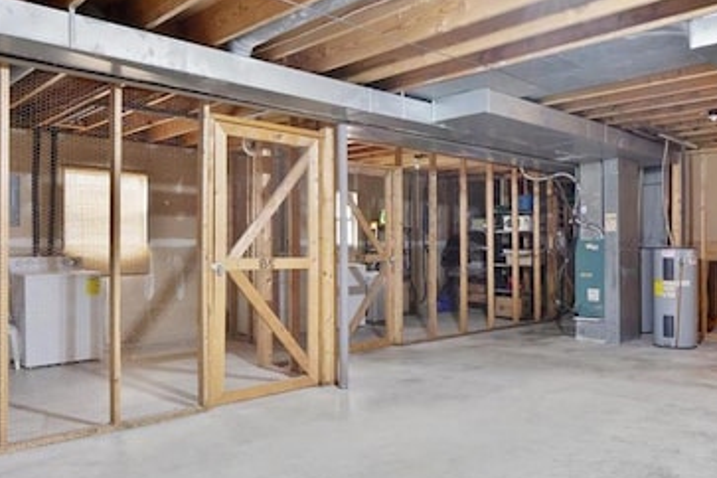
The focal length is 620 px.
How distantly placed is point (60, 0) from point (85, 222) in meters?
3.55

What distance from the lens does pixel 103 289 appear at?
6.20 metres

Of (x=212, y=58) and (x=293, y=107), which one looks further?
(x=293, y=107)

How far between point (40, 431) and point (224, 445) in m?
1.14

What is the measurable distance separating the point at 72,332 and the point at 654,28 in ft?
17.7

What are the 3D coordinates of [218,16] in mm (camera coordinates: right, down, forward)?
(-761, -1250, 3632)

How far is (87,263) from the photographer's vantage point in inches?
251

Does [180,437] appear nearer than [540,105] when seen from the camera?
Yes

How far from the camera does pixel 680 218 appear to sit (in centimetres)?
672

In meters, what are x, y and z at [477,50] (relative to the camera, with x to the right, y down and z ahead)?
(0.72, -1.13, 3.64)

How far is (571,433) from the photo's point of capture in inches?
135

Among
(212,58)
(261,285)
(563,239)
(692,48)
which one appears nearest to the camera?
(692,48)

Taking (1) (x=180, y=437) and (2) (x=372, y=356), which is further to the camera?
(2) (x=372, y=356)

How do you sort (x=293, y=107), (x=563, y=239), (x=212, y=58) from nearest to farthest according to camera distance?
(x=212, y=58)
(x=293, y=107)
(x=563, y=239)

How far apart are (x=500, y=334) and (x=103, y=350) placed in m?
4.15

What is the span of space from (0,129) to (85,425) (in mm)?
1757

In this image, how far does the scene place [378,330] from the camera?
295 inches

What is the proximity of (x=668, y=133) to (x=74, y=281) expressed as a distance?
6.05 m

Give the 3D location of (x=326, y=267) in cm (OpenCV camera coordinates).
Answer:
(-22, 23, 499)

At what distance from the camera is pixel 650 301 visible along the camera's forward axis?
6.64 m

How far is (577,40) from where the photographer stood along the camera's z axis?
336cm

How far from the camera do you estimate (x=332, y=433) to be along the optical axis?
12.1 ft

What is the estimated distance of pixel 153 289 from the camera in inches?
278
